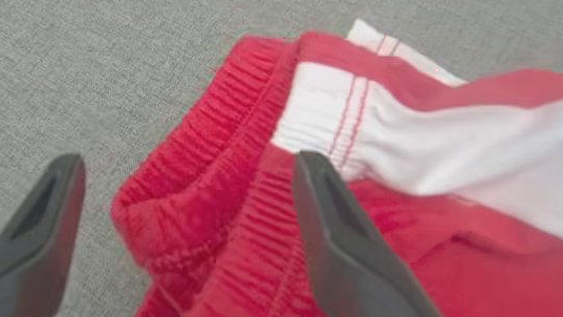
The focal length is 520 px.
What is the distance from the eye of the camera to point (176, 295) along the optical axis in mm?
126

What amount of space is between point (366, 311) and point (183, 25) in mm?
156

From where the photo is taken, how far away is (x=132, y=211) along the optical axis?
0.412ft

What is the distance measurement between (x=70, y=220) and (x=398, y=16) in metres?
0.154

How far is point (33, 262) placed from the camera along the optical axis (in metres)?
0.075

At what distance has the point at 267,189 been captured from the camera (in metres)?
0.123

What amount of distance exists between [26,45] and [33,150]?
5.5cm

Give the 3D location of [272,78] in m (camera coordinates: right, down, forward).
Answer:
(-0.003, -0.022, 0.139)

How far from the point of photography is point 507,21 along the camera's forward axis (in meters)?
0.202

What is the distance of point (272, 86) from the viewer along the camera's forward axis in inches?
5.45

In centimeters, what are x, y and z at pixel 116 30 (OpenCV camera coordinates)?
(-6.8, -5.3, 20.6)

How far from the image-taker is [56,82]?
19.3 centimetres

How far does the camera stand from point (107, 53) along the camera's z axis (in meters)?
0.200

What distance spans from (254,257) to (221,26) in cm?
11.4

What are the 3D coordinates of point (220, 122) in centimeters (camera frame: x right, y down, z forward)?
(-1.6, -1.0, 13.7)

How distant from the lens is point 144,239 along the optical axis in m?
0.124
